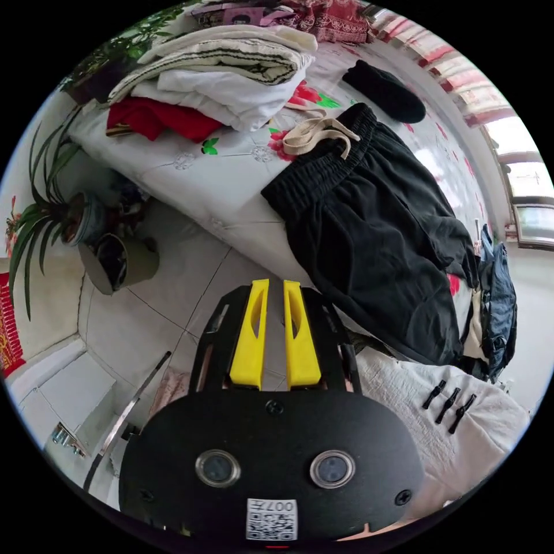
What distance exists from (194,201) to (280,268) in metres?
0.162

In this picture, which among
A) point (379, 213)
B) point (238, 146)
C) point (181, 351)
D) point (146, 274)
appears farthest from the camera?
point (181, 351)

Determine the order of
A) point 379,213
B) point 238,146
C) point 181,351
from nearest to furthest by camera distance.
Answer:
point 238,146, point 379,213, point 181,351

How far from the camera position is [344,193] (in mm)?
202

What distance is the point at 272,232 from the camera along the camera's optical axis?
21.5 centimetres

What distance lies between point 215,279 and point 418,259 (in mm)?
947

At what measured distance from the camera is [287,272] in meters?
0.252

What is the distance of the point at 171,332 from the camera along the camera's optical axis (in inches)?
35.18

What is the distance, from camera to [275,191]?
188 millimetres

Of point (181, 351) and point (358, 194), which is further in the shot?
point (181, 351)

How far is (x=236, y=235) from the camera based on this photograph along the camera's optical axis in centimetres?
22.1

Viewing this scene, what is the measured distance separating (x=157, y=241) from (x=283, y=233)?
0.995 m

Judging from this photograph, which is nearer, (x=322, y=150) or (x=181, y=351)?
(x=322, y=150)

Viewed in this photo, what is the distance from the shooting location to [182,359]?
920 millimetres

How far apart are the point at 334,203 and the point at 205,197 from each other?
0.179m

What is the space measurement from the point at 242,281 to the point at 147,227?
73.0 cm

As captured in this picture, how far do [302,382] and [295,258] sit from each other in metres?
0.185

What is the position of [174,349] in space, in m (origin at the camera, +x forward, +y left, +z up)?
(0.904, 0.704, -0.454)

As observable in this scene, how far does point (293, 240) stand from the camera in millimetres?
213

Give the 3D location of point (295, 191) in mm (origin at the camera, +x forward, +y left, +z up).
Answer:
(187, -21, 115)

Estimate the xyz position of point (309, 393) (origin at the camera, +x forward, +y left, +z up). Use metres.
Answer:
(0.050, -0.011, -0.040)

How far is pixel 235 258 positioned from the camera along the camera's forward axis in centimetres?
94.8

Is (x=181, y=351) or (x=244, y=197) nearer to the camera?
(x=244, y=197)
